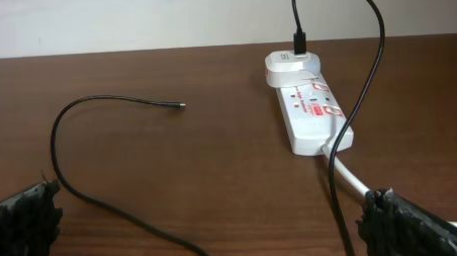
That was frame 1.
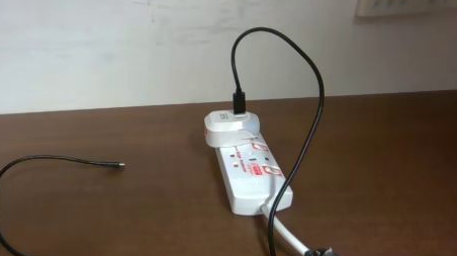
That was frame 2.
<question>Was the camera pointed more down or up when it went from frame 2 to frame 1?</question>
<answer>down</answer>
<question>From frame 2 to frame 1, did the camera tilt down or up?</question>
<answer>down</answer>
